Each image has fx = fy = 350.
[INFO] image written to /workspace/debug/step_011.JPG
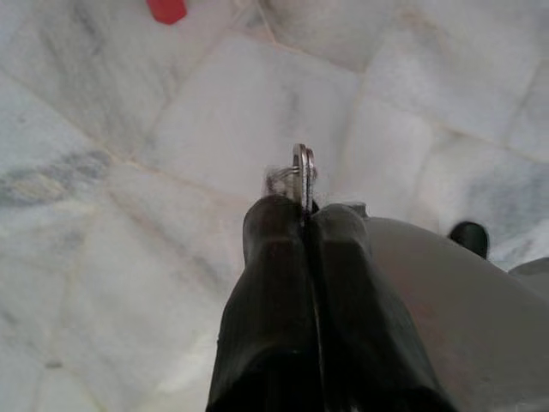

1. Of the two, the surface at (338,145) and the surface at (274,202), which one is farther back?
The surface at (338,145)
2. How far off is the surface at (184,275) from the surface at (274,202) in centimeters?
Approximately 60.6 cm
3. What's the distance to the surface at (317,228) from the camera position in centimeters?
Approximately 8.1 cm
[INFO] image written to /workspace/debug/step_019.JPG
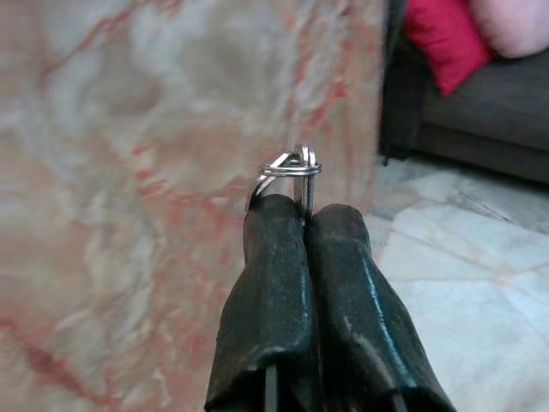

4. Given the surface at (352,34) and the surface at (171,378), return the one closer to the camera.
The surface at (171,378)
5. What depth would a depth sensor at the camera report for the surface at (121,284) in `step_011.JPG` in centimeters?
Approximately 66.5 cm
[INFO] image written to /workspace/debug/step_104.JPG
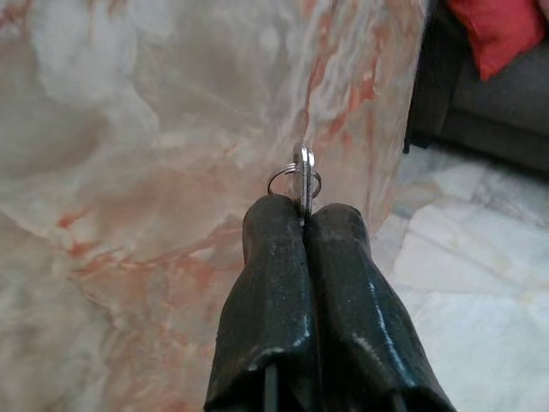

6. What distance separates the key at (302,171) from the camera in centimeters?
Approximately 9.2 cm
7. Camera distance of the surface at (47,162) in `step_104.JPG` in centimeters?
Approximately 18.7 cm
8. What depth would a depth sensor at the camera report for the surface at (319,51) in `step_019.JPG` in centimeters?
Approximately 50.5 cm
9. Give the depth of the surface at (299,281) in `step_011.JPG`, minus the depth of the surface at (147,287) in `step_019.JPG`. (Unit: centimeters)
-30.7 cm
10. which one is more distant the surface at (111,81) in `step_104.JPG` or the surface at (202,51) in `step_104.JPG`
The surface at (202,51) in `step_104.JPG`
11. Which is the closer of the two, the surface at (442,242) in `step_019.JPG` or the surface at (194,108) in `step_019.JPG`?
The surface at (194,108) in `step_019.JPG`
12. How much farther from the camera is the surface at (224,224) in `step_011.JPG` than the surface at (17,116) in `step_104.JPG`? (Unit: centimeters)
47.6 cm
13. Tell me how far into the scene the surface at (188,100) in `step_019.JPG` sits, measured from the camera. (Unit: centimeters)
Approximately 34.1 cm
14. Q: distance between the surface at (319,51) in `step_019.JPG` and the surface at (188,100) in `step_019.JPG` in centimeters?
Approximately 25.2 cm
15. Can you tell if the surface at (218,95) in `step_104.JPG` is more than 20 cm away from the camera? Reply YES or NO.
YES
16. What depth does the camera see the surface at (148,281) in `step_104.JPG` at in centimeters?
Approximately 28.2 cm
